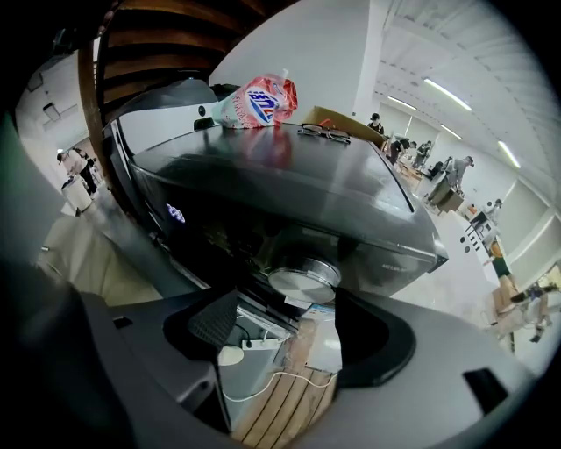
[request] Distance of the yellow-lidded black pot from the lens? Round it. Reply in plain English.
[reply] There isn't a yellow-lidded black pot in this view.
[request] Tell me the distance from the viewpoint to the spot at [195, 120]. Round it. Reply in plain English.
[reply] Looks like 46cm.
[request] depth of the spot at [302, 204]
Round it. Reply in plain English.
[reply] I'd estimate 10cm.
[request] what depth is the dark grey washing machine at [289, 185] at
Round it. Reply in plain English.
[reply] Depth: 12cm.
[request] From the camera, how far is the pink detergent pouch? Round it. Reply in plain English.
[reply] It's roughly 32cm from the lens.
